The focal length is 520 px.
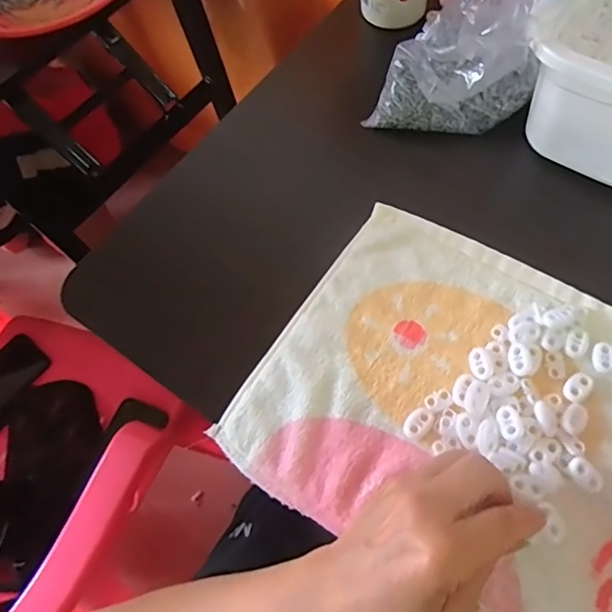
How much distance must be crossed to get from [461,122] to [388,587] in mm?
357

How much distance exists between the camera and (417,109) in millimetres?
441

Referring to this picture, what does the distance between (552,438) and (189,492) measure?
920mm

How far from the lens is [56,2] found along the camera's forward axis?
611 millimetres

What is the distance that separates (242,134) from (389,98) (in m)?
0.14

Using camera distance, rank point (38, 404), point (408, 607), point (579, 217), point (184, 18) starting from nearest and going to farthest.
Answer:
point (408, 607), point (579, 217), point (184, 18), point (38, 404)

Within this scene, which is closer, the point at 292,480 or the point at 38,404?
the point at 292,480

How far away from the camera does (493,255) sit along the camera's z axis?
1.298ft

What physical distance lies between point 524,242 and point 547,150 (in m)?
0.12

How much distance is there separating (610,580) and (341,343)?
21.1 centimetres

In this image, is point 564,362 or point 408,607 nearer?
point 408,607

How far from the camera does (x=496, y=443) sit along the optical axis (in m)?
0.34

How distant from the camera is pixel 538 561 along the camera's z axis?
1.030 feet

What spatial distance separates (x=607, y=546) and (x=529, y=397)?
0.09 m

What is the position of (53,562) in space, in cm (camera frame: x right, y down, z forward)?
(-26.8, 26.9, 63.0)

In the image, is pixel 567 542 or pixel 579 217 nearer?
pixel 567 542

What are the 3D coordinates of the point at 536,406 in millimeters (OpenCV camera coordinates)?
(152, 63, 340)

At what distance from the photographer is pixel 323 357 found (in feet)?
1.25

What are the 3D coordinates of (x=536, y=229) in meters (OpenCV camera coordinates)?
(0.229, -0.077, 0.491)

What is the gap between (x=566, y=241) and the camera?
0.48m

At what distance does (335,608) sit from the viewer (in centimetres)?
29.7

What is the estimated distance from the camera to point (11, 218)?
870mm

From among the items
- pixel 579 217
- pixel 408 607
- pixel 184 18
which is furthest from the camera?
pixel 184 18
